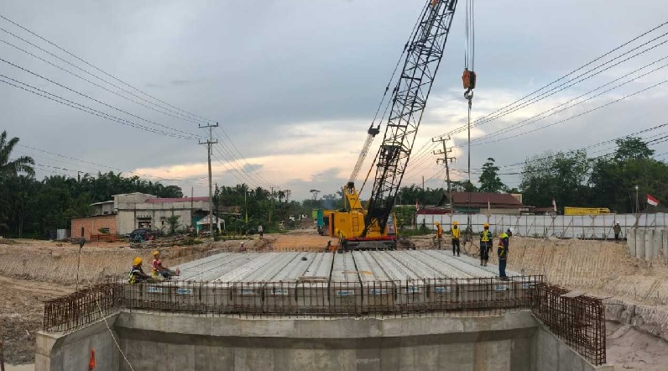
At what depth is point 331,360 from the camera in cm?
1309

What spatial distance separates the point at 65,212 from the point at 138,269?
49197 millimetres

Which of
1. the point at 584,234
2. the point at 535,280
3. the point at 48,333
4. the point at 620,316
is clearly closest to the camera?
the point at 48,333

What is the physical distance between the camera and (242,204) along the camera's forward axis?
7294 centimetres

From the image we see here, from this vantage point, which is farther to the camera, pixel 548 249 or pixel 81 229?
pixel 81 229

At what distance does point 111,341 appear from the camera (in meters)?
13.8

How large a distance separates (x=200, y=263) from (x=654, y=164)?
66.1 m

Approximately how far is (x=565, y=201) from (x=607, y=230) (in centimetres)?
4180

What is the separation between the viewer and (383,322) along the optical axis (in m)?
13.0

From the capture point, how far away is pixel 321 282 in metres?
14.3

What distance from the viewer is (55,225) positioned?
5606cm

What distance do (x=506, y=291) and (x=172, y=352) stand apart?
9.61 metres

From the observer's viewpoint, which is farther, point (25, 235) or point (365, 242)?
point (25, 235)

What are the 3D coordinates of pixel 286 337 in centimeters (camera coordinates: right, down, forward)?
(-124, 397, 1296)

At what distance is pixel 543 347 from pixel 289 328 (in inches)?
271

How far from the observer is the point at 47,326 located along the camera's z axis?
12.6 meters

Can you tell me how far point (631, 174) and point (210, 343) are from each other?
66.6 metres

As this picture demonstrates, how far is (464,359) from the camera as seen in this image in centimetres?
1353

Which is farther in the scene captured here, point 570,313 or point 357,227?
point 357,227

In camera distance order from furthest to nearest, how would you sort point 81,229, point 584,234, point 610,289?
point 81,229 > point 584,234 > point 610,289

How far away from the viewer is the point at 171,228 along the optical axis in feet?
177

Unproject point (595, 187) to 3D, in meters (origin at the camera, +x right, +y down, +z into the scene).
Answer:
(38.00, 0.30, 71.88)

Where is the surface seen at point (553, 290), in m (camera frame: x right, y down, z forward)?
(6.07, 2.89, 13.68)
